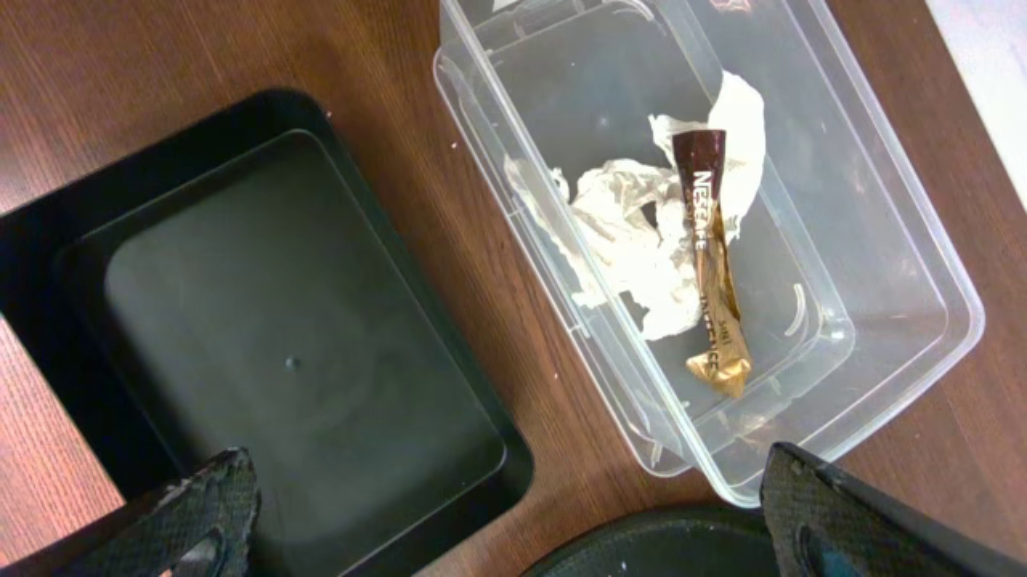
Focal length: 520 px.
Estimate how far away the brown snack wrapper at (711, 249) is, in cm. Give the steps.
Actual size ~ 17.1 cm
Edges: (704, 130), (721, 392)
Apparent size = sqrt((721 - 704)**2 + (392 - 130)**2) = 263 px
Distance from the camera = focal length * actual size / apparent size = 520 * 17.1 / 263 = 33.8 cm
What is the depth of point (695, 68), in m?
0.373
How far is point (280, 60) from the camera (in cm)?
32.5
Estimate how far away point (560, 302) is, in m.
0.348
